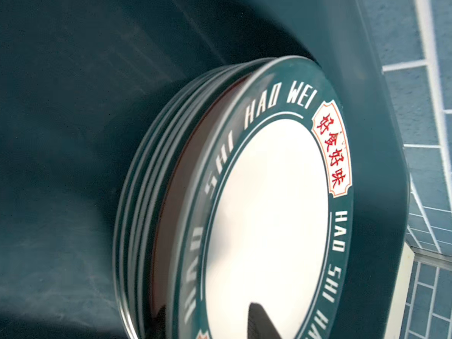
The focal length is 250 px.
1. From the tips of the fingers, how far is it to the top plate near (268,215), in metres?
around 0.077m
